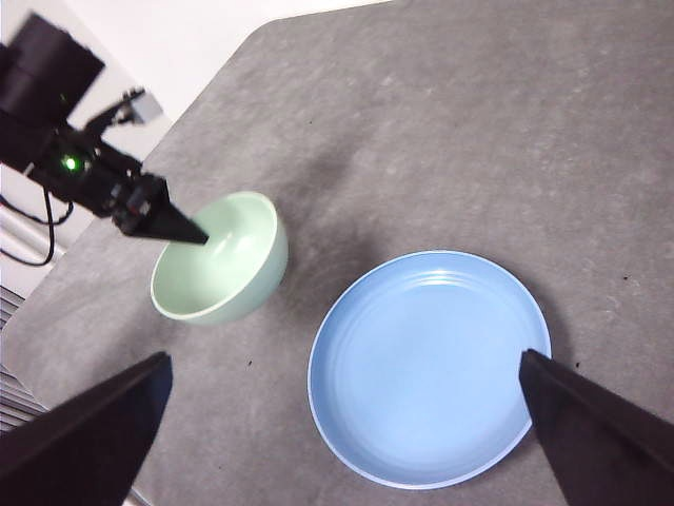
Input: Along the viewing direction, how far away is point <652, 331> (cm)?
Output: 34.0 cm.
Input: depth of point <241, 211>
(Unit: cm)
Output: 48.7 cm.
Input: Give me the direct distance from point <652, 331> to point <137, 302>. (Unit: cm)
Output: 57.0 cm.
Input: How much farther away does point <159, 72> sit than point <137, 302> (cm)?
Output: 62.4 cm.
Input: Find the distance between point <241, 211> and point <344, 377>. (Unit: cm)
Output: 19.8 cm.
